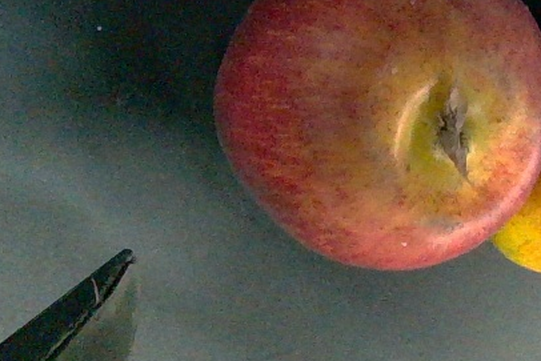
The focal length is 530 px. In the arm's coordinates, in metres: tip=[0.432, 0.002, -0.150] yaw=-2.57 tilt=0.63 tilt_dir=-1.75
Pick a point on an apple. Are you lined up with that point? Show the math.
Apple: pixel (387, 101)
Going straight down, the gripper lands at: (324, 256)
Offset right in the image ≈ 0.004 m
Offset up in the image ≈ 0.033 m
Image right, in the arm's axes = (cos(yaw), sin(yaw)) = (cos(-2.57), sin(-2.57)) = (-0.841, -0.541)
Image up, in the arm's axes = (-sin(yaw), cos(yaw)) = (0.541, -0.841)
Move = offset right * image right + offset up * image up = 0.004 * (-0.841, -0.541) + 0.033 * (0.541, -0.841) = (0.014, -0.030) m
Goal = tip + move = (0.432, 0.002) + (0.014, -0.030) = (0.446, -0.028) m
Length of the move = sqrt(0.014^2 + (-0.030)^2) = 0.033 m
Lined up (within 0.02 m)? 0.033 >= 0.02, so no
